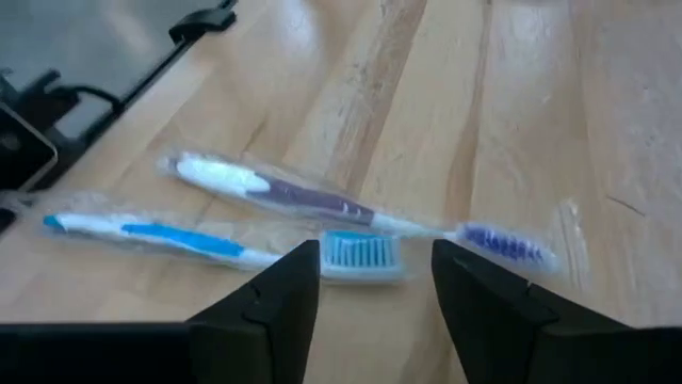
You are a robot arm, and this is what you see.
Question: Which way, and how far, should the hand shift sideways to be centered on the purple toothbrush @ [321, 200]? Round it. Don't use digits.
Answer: Left by two centimetres

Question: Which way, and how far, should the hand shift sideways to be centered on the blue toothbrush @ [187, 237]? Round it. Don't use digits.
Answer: Left by eight centimetres

